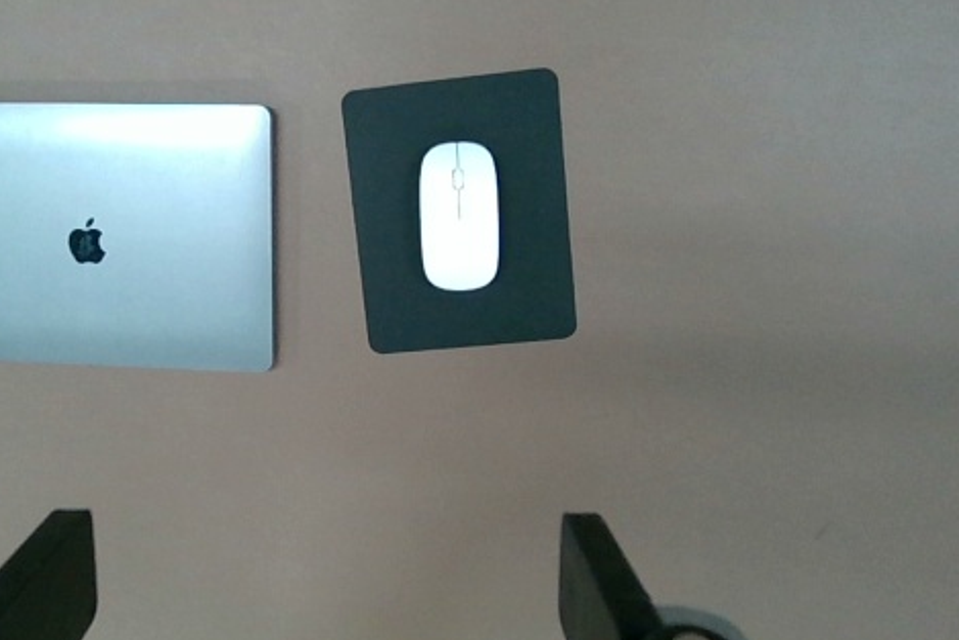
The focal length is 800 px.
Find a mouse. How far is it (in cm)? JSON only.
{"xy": [459, 172], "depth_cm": 59.3}
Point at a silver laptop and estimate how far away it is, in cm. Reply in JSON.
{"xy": [80, 234], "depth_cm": 63.4}
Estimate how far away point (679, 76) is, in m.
0.586
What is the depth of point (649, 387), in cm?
62.5
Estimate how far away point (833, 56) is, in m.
0.575
